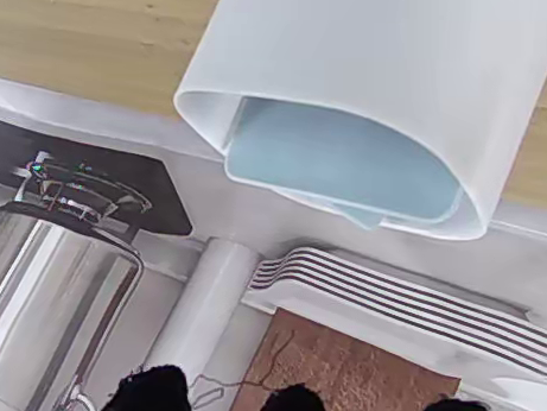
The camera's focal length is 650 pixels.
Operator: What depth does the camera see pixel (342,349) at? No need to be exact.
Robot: 56 centimeters.
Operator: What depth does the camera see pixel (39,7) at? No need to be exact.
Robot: 52 centimeters.
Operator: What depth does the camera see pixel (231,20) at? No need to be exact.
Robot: 19 centimeters.
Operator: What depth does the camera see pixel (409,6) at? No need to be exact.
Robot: 17 centimeters.
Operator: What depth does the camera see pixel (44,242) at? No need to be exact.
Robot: 71 centimeters.
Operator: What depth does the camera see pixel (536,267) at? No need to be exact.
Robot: 52 centimeters.
